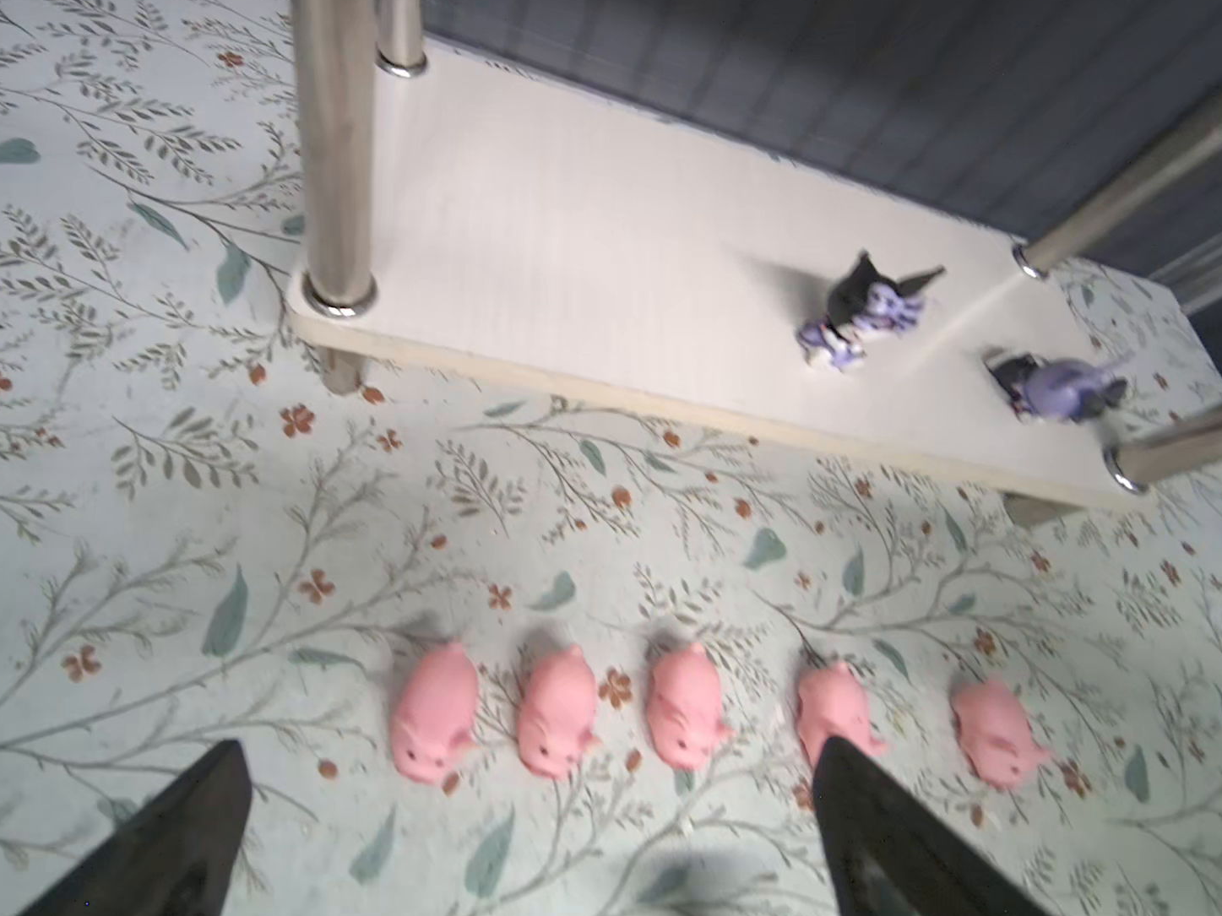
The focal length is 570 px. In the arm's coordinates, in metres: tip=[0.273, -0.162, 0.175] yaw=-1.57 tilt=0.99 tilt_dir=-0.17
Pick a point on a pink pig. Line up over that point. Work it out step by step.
Pink pig: pixel (431, 726)
Spot straight below the gripper: (425, 781)
Offset right in the image ≈ 0.000 m
Offset up in the image ≈ 0.018 m
Image right, in the arm's axes = (cos(yaw), sin(yaw)) = (cos(-1.57), sin(-1.57)) = (0.001, -1.000)
Image up, in the arm's axes = (-sin(yaw), cos(yaw)) = (1.000, 0.001)
Move = offset right * image right + offset up * image up = 0.000 * (0.001, -1.000) + 0.018 * (1.000, 0.001) = (0.018, 0.000) m
Target = tip + move = (0.273, -0.162) + (0.018, 0.000) = (0.291, -0.162) m
Length of the move = sqrt(0.018^2 + 0.000^2) = 0.018 m
Lined up to begin with (within 0.02 m)? 0.018 < 0.02, so yes
